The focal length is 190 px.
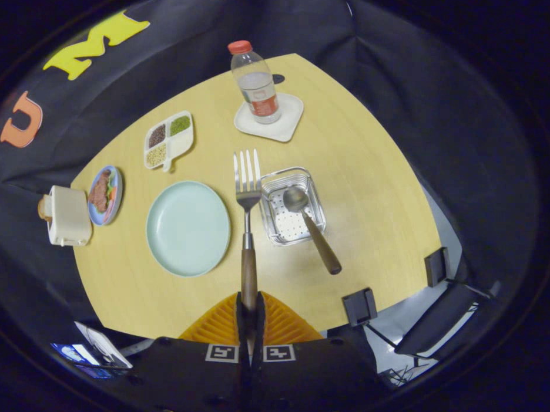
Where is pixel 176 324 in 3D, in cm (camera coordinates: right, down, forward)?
(-22.2, 31.8, 31.0)

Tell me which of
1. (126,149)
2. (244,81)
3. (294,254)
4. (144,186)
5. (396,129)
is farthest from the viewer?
(396,129)

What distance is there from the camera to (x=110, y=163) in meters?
0.449

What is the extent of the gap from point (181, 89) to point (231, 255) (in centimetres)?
69.8

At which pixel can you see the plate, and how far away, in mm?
(188,228), 346 mm

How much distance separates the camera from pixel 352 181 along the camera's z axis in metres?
0.318

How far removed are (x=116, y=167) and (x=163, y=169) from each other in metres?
0.270

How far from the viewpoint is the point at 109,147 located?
478 millimetres

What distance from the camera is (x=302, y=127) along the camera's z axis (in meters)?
0.357

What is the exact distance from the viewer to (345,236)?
30.0 cm

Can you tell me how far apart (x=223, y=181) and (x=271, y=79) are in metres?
0.239

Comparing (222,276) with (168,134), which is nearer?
(222,276)

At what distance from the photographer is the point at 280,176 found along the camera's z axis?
0.342 m

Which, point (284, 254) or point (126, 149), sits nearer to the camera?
point (284, 254)

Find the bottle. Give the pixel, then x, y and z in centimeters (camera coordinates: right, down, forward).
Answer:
[257,83], at (-2.2, -22.1, 23.5)

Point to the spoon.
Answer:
[309,222]

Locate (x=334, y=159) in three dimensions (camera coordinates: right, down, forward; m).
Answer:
(0.112, -0.100, 0.332)

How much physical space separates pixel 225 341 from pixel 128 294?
0.503 m

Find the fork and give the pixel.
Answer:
(248, 219)

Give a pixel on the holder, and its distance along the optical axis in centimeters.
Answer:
(292,206), 30.6 centimeters

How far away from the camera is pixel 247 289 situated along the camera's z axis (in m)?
0.118

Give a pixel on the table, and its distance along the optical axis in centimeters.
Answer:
(346, 172), 32.3 centimeters

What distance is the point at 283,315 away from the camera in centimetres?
9.6
